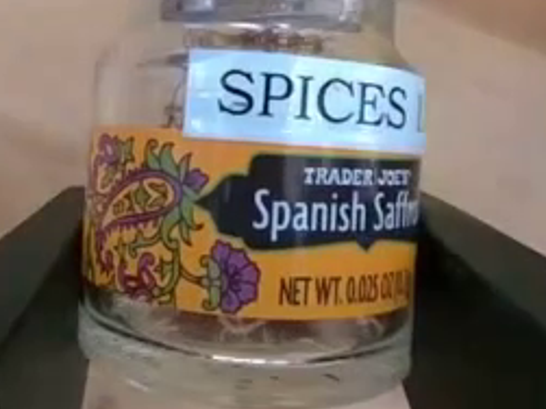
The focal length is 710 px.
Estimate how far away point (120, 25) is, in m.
0.149
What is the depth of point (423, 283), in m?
0.093
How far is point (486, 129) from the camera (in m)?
0.149
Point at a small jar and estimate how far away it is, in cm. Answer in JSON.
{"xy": [257, 138], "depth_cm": 7.4}
